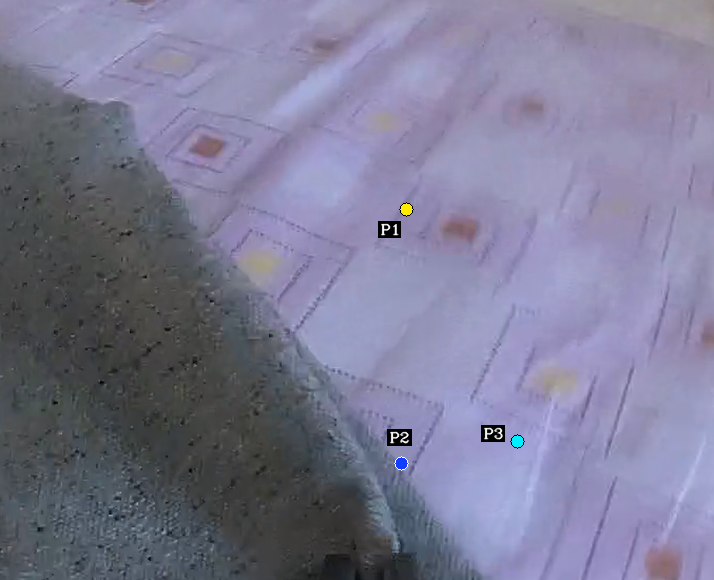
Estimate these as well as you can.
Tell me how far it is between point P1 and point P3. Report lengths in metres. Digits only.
0.077
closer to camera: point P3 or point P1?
point P3
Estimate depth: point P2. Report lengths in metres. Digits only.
0.160
